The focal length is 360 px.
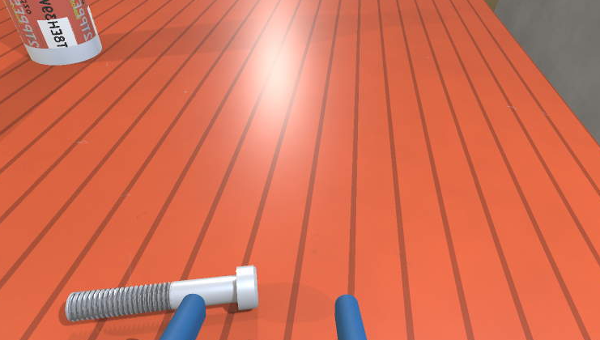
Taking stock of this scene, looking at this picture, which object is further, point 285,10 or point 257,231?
point 285,10

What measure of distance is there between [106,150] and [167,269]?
109mm

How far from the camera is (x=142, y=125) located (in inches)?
10.42

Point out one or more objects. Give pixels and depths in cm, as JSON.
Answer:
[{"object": "bolt", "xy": [164, 295], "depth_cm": 15.2}]

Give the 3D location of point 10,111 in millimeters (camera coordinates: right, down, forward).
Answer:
(-211, -43, 270)

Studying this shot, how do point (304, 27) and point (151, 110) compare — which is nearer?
point (151, 110)

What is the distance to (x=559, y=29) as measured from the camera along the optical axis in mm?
428

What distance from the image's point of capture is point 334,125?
0.909ft

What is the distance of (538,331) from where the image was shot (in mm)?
161

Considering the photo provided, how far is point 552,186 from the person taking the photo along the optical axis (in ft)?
0.77

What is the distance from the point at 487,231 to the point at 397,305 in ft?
0.25

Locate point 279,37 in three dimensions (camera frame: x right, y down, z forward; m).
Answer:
(-0.022, -0.144, 0.397)

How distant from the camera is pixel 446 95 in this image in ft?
1.05

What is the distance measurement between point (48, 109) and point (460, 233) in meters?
0.30

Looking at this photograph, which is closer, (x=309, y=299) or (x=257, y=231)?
(x=309, y=299)

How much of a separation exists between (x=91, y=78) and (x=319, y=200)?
0.756 ft

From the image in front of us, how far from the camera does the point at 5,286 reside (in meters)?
0.17

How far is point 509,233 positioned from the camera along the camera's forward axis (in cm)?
20.4
